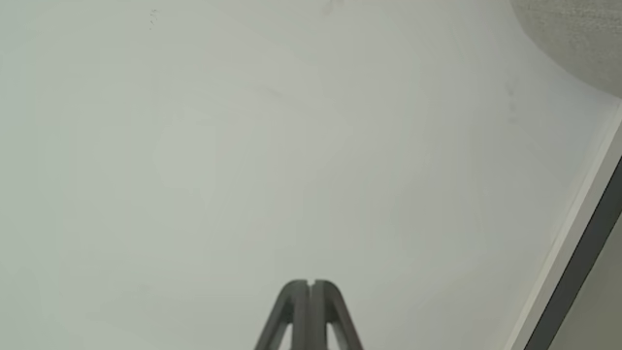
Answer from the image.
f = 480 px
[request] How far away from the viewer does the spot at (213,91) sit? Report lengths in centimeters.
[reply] 54.0cm or so.
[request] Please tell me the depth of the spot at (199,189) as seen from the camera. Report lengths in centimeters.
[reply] The camera is 57.4cm from the spot at (199,189).
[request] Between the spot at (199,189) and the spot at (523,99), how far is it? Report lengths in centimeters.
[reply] That's roughly 39.7cm.
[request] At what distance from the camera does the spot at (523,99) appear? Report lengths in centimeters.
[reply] About 57.3cm from the camera.
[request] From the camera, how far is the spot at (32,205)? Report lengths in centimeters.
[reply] Its depth is about 56.2cm.
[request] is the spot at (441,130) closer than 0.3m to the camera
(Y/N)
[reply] N.
